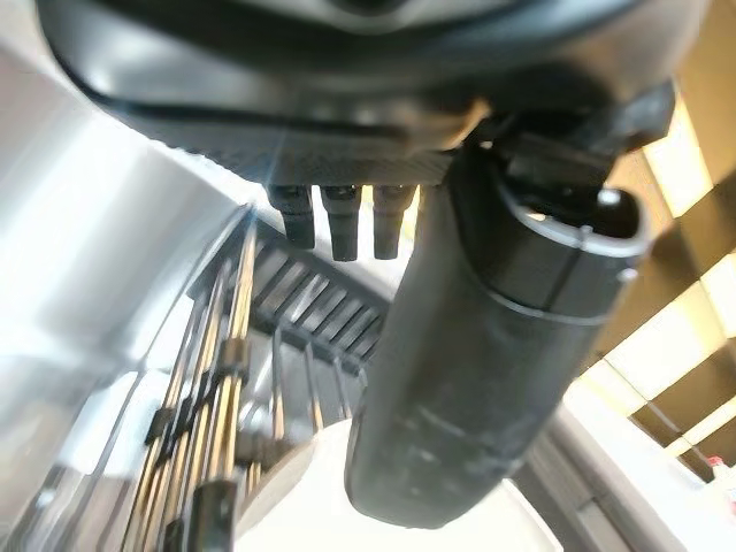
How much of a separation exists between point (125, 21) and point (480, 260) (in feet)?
0.183

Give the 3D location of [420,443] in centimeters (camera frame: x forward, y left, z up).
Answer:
(7.4, -0.8, -3.3)

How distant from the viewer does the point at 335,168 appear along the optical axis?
68 mm

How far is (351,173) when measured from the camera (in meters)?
0.070

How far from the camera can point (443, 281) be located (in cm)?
6.0

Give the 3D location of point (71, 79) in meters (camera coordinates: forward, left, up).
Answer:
(0.052, 0.047, 0.031)

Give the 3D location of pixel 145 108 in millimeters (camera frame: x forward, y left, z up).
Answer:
(53, 36, 27)

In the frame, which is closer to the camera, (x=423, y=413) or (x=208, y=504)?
(x=423, y=413)

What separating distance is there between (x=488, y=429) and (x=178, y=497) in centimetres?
16.3

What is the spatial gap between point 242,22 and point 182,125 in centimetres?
2.1

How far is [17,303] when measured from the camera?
0.280m

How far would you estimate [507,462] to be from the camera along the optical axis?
0.072 meters

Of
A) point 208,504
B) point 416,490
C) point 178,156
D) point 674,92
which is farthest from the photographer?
point 178,156

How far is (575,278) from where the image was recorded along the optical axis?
0.051m

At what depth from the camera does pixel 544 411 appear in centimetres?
6.5

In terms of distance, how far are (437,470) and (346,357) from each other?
30.8cm

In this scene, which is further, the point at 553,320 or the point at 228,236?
the point at 228,236

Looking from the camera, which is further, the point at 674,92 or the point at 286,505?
the point at 286,505

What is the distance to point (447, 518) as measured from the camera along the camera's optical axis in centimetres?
8.7

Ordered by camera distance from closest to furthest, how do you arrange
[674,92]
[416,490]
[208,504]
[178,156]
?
[674,92] < [416,490] < [208,504] < [178,156]

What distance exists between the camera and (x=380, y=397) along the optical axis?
7.9 centimetres

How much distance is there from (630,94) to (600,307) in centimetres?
3.0

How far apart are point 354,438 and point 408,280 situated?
5.0 cm
